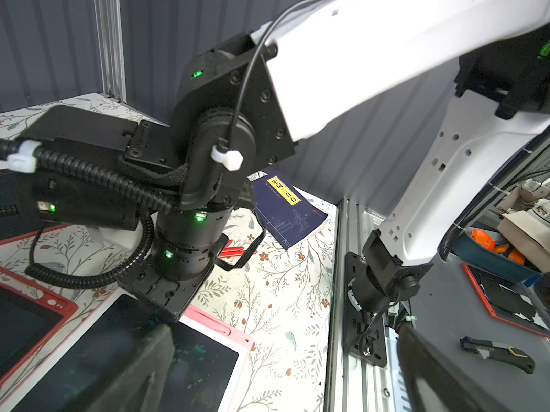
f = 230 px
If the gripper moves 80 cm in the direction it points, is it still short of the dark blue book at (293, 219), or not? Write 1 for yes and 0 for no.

0

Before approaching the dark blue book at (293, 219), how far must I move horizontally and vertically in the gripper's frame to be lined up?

Right by 2.4 cm / down by 16.3 cm

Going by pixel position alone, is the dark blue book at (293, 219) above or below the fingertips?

Above

